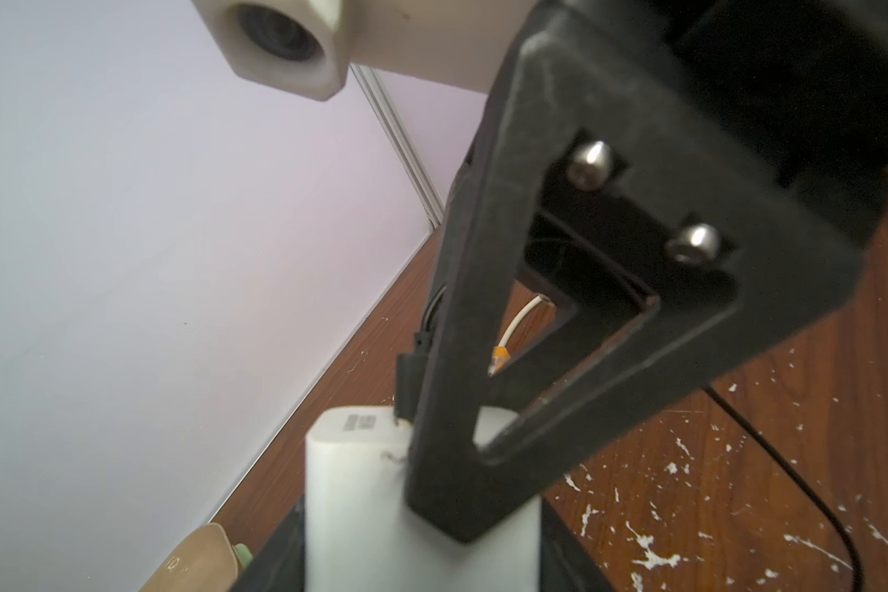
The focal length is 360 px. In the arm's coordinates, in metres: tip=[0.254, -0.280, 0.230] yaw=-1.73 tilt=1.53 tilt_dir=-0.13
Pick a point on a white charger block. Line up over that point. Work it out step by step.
White charger block: at (364, 499)
Spot straight below the gripper: (419, 502)
Gap right in the image ≈ 0.007 m (measured in the arm's xy plane; from this camera angle, the point appears left of the landing spot)
Gap up in the image ≈ -0.018 m
Image right, in the arm's axes = (cos(yaw), sin(yaw)) = (cos(-1.73), sin(-1.73)) = (-0.159, -0.987)
Image up, in the arm's axes = (-sin(yaw), cos(yaw)) = (0.987, -0.159)
Move = gap right × image right + gap up × image up = 0.007 × (-0.159, -0.987) + (-0.018) × (0.987, -0.159) = (-0.019, -0.004) m
Goal = tip + move = (0.254, -0.280) + (-0.019, -0.004) = (0.235, -0.284) m
Distance to move = √((-0.019)² + (-0.004)²) = 0.019 m
Lined up before the move (within 0.02 m)? 0.019 < 0.02, so yes
